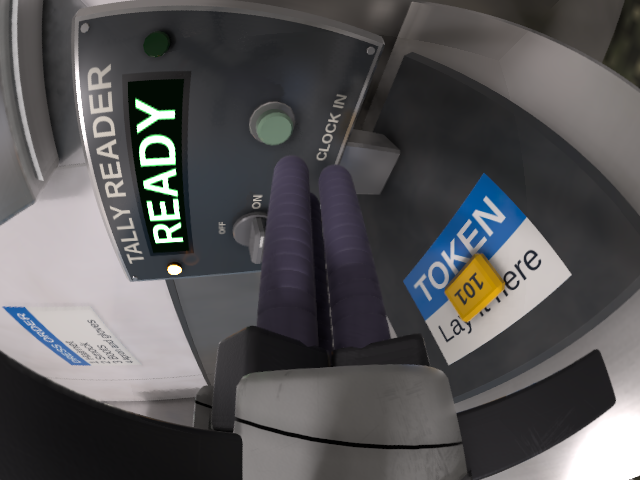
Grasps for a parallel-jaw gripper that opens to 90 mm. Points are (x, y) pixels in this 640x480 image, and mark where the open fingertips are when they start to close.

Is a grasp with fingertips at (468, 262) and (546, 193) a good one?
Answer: No

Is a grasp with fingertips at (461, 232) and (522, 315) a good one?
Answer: Yes

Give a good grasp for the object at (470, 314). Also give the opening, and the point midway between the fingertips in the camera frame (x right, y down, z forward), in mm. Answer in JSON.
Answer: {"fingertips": [[455, 259], [496, 316]], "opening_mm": 59, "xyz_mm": [123, 37, 182]}

